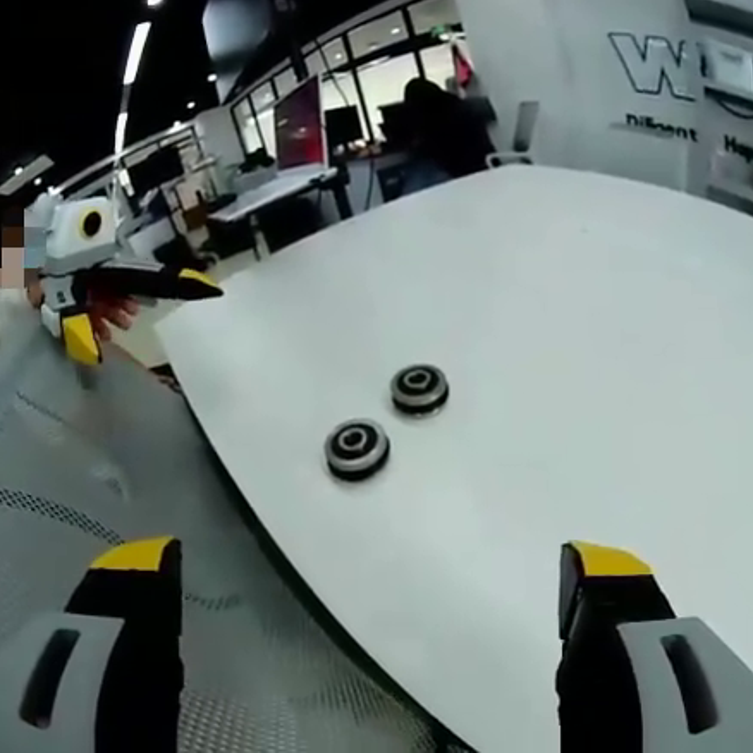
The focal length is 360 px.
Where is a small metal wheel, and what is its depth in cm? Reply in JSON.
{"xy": [358, 447], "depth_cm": 23.1}
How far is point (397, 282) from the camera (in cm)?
43.6
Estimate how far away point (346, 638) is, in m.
0.16
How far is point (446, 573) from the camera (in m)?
0.17
